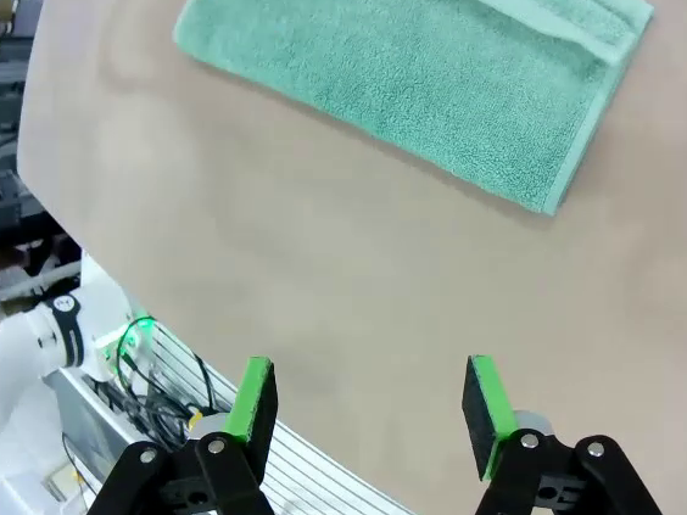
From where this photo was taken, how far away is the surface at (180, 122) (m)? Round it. 0.39
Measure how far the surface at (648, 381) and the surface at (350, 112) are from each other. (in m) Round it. 0.28
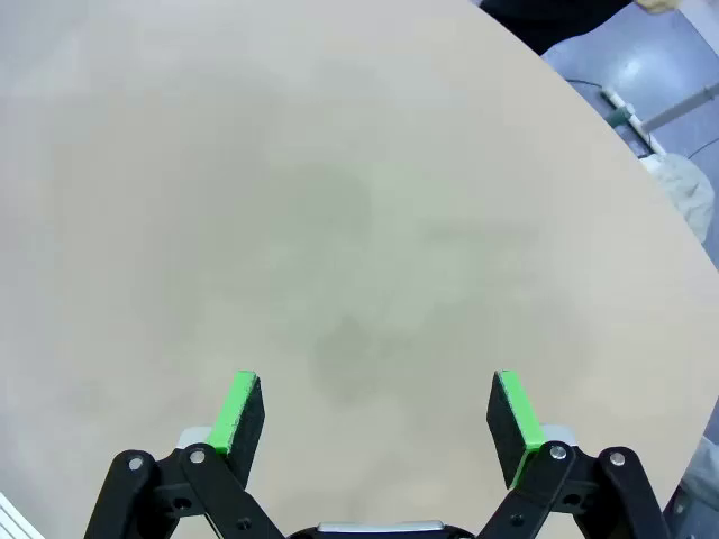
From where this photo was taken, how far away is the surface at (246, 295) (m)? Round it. 0.25
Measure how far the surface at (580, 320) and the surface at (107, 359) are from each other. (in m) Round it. 0.35
